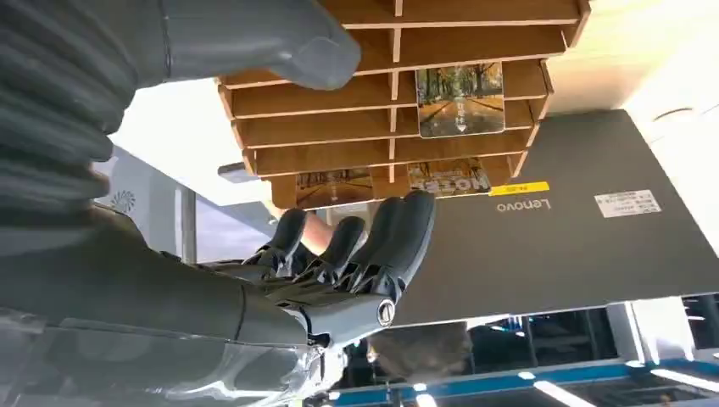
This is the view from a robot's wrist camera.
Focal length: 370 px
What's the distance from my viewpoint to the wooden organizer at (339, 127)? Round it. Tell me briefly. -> Approximately 24cm.
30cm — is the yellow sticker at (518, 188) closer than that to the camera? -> No
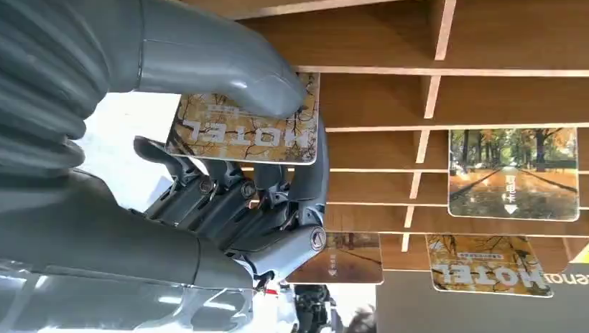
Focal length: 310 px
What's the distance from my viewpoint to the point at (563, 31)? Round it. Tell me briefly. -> Approximately 12cm.
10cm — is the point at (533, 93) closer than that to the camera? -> No
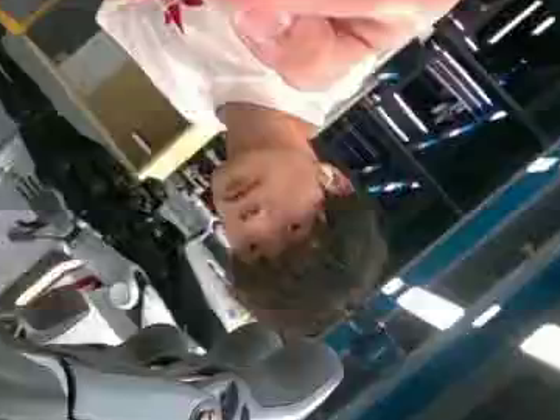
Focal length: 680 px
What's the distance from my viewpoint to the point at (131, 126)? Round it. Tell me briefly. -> Approximately 249cm.
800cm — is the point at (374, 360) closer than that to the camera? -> Yes
